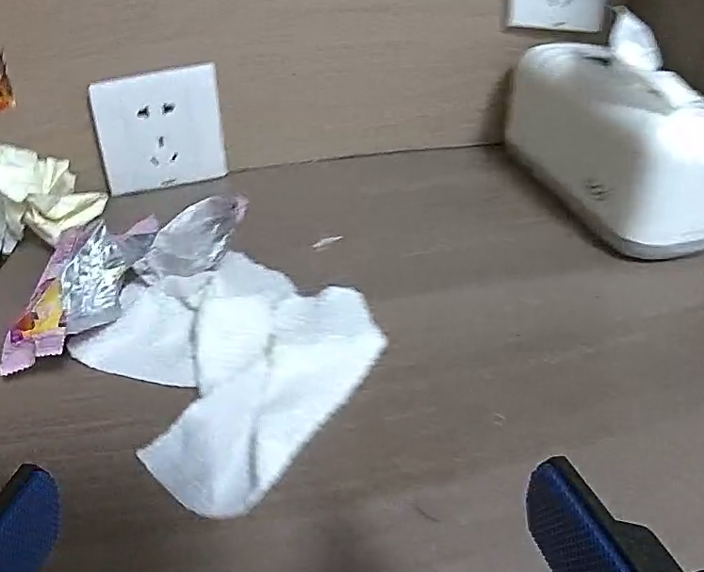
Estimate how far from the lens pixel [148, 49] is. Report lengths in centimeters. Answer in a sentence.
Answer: The camera is 34.1 cm from pixel [148, 49].
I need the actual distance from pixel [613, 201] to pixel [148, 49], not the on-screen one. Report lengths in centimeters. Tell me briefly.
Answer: approx 30.6 cm
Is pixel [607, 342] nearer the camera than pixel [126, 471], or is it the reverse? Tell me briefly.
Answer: Pixel [126, 471], it seems.
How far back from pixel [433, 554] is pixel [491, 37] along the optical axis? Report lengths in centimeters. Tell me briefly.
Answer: Roughly 20.6 cm farther from the camera.
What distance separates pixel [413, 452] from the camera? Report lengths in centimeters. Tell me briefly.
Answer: 22.4 cm, roughly.
